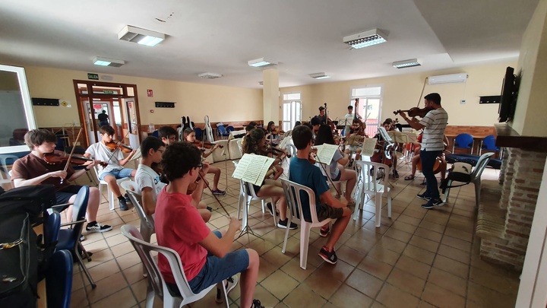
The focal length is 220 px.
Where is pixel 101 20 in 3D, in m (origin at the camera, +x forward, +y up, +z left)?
(2.73, 1.69, 2.18)

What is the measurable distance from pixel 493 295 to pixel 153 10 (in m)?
4.11

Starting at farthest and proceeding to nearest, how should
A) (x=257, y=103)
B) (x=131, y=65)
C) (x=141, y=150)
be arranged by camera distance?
(x=257, y=103) → (x=131, y=65) → (x=141, y=150)

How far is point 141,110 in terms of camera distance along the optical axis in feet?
24.3

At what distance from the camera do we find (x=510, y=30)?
2900mm

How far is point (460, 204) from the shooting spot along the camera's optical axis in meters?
3.08

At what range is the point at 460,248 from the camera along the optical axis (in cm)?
212

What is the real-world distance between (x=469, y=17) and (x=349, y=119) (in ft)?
8.87

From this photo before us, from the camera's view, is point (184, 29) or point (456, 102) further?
point (456, 102)

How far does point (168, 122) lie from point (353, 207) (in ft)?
24.4

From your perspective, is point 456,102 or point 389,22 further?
point 456,102

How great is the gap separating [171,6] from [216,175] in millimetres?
2249

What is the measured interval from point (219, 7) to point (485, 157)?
3780 millimetres

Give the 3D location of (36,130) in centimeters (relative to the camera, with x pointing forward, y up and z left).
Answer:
(212, 23, 234)

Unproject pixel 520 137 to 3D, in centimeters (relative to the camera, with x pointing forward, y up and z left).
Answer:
(157, 12, -179)

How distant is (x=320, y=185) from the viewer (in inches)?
66.9

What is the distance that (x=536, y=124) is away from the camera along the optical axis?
1.63 metres

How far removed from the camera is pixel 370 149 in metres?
3.10

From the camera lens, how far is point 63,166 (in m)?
2.28

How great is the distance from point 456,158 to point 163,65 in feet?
22.3

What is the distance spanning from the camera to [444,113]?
2844 millimetres

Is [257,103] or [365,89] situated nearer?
[365,89]

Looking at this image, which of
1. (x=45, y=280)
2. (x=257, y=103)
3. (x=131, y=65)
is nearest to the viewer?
(x=45, y=280)
